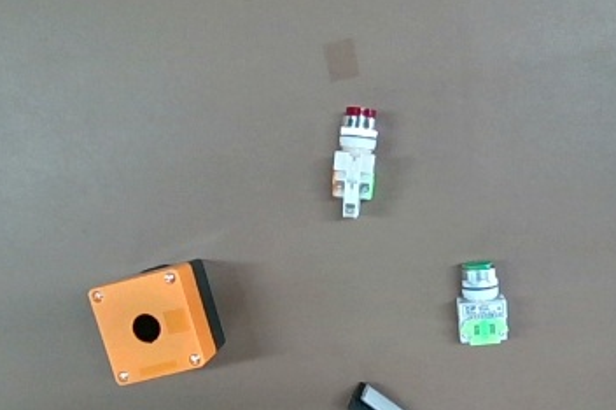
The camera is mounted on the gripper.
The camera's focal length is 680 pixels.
I'm about to grab the orange box @ 158,321. How wide is it (m)? Tell me briefly. The orange box @ 158,321: about 0.084m.
depth of the orange box @ 158,321
In m, please. Tell me briefly. About 0.511m.
